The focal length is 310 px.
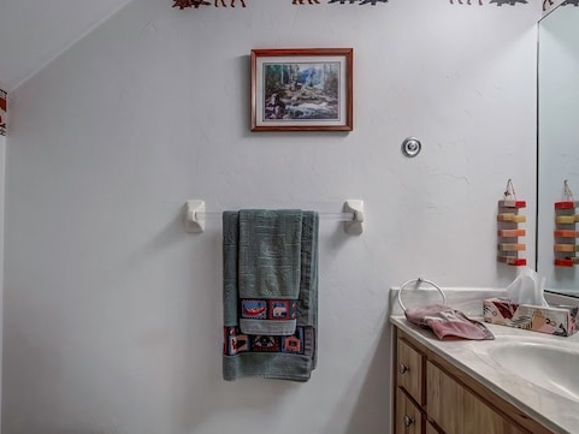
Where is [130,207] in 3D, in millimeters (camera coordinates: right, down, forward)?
(-663, -40, 1231)

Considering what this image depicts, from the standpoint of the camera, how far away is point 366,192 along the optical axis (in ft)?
4.34

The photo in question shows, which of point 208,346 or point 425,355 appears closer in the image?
point 425,355

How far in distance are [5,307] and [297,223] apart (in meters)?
1.26

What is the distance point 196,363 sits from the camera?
4.03 feet

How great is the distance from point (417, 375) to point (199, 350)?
801mm

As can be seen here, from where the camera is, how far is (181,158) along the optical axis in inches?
49.3

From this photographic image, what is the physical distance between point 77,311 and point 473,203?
167 centimetres

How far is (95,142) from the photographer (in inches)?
48.4

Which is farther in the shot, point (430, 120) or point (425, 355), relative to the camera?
point (430, 120)

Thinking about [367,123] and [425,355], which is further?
[367,123]

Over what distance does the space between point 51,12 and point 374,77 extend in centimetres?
126

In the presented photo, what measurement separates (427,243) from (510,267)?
1.11 feet

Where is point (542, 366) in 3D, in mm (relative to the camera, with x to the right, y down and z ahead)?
(733, 442, 1014)

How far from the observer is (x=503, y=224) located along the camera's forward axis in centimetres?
136

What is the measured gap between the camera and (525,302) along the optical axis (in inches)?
49.3

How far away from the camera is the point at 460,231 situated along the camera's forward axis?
4.45 feet

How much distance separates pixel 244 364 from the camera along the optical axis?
46.4 inches

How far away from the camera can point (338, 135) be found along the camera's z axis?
131 centimetres

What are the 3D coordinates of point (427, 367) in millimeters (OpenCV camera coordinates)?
(423, 472, 1032)

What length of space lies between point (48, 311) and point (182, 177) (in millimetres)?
792
